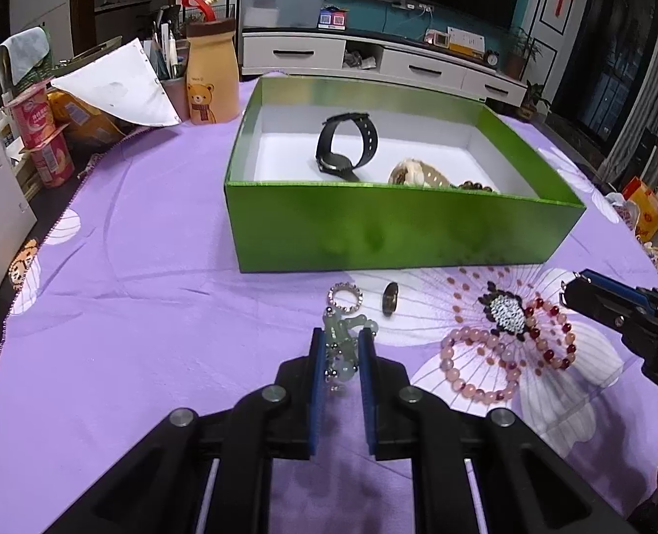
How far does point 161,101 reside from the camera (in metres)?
0.288

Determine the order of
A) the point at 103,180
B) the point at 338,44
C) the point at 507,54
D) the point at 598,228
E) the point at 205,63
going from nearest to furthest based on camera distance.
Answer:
the point at 103,180, the point at 205,63, the point at 598,228, the point at 338,44, the point at 507,54

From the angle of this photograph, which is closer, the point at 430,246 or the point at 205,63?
the point at 430,246

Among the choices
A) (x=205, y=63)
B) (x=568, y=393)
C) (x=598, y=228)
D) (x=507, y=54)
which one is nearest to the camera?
(x=568, y=393)

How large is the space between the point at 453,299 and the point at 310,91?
0.253 metres

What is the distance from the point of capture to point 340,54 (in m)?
1.458

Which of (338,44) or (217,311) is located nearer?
(217,311)

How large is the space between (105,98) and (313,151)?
0.283 metres

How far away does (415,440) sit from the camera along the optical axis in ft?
0.214

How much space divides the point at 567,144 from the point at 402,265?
2.860 metres

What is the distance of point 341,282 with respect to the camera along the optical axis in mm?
202

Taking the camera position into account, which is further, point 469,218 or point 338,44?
point 338,44

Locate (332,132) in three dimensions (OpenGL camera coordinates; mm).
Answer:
(2, 126, -262)

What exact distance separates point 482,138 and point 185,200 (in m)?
0.345

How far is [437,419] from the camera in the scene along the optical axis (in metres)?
0.068

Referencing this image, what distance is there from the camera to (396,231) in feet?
0.594

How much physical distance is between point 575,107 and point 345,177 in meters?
3.292

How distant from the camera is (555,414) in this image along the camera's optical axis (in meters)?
0.146

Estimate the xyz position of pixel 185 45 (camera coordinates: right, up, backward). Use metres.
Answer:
(-0.237, 0.355, -0.347)

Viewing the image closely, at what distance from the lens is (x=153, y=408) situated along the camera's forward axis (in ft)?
0.437

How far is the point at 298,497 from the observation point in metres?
0.117

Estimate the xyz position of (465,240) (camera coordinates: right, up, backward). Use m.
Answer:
(0.096, 0.018, -0.195)

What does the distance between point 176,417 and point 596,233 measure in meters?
0.477
